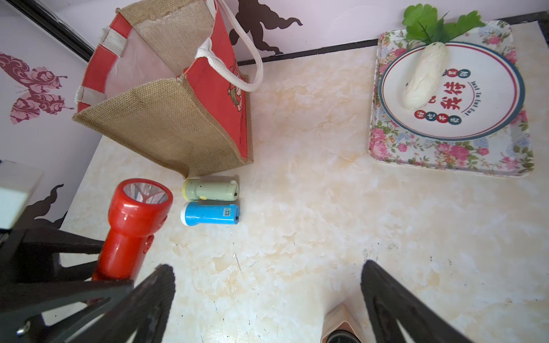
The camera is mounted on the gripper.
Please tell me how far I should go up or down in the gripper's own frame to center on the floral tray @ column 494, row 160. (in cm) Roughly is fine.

4 centimetres down.

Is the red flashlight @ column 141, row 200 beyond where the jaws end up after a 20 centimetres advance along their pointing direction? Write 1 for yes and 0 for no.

0

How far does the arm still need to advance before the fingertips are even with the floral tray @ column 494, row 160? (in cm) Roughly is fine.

22 centimetres.

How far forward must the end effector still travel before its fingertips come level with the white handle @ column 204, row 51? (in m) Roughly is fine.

0.22 metres.

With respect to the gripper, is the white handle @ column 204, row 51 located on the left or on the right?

Left.

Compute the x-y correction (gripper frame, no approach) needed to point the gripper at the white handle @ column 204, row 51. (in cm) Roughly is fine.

8 centimetres to the left, 10 centimetres up.

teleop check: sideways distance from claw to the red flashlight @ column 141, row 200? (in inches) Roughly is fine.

4 inches to the left.

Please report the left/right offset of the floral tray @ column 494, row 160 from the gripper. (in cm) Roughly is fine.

36 centimetres to the right.

